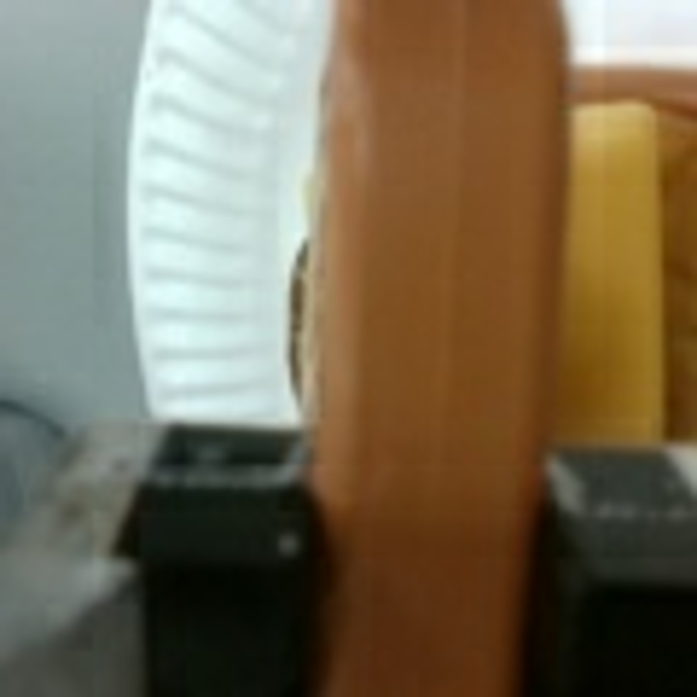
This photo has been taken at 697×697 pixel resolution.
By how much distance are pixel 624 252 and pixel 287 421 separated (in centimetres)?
10.6

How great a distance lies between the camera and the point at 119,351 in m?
0.246

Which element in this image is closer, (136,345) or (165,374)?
(165,374)

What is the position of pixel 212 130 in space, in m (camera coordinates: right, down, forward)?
(-0.032, -0.048, 0.172)

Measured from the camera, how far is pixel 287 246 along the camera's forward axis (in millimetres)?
179

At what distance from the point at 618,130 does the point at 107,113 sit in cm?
16.4

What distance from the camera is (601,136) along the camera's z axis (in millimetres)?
97

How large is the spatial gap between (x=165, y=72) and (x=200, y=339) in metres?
0.054

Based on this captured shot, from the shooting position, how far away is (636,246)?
0.099 m

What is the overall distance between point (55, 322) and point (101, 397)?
0.029 m

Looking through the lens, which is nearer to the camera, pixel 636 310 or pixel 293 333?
pixel 636 310

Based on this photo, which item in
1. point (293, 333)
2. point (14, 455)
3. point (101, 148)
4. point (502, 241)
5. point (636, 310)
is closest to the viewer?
point (502, 241)

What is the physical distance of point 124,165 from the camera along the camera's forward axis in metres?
0.225

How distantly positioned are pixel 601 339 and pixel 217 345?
0.354ft

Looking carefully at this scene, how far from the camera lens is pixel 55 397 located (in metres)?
0.279

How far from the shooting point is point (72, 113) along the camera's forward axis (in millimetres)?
236

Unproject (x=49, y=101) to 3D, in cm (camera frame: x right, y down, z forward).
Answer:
(-8.9, -7.5, 24.3)

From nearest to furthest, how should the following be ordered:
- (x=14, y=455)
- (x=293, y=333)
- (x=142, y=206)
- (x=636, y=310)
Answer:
(x=636, y=310) → (x=293, y=333) → (x=142, y=206) → (x=14, y=455)

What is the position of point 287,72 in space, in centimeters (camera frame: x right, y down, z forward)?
(-1.6, -5.6, 16.2)

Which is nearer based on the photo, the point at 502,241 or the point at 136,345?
the point at 502,241

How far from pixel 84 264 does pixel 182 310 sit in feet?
0.241

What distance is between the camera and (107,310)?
24.6 centimetres

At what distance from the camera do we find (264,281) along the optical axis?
18.3 centimetres
